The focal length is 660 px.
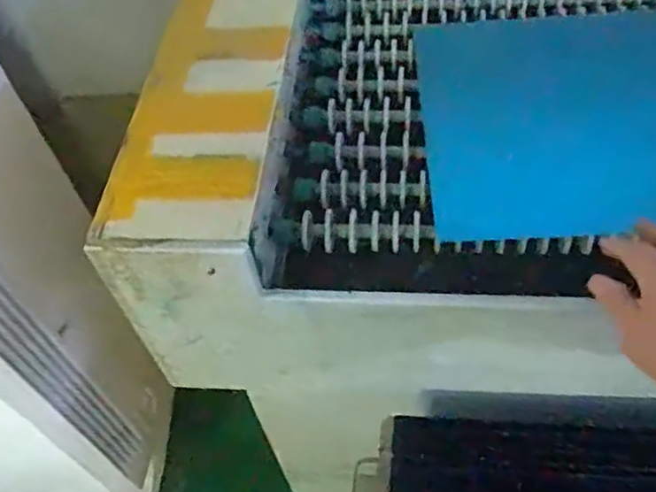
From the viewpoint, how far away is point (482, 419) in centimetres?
70.8

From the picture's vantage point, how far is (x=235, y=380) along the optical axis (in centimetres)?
79.2

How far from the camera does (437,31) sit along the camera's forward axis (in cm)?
84.5

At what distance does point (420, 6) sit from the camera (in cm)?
88.3

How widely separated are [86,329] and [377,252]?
0.740 m

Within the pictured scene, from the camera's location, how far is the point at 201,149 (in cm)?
64.5

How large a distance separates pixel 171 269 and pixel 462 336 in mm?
307

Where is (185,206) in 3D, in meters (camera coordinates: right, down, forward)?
(-0.127, -0.035, 0.594)

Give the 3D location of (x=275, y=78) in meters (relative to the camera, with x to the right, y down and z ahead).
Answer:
(-0.055, -0.177, 0.705)

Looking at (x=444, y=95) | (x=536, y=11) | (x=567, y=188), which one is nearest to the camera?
(x=567, y=188)

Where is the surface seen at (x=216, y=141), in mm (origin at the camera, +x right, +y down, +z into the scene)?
(-108, -102, 648)

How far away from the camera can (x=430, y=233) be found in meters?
0.645

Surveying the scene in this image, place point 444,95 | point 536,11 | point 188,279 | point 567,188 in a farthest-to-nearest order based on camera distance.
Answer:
point 536,11 → point 444,95 → point 567,188 → point 188,279

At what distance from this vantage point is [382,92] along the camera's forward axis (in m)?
0.781

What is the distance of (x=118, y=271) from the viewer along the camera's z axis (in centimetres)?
59.3

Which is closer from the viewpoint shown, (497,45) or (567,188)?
(567,188)

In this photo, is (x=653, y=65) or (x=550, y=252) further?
(x=653, y=65)

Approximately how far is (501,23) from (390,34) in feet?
0.466

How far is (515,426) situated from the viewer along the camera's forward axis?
69.2 cm

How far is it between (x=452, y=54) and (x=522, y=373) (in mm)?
396

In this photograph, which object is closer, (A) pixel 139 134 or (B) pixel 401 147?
(A) pixel 139 134

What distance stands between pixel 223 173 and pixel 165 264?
4.11 inches

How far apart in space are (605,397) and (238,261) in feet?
1.265
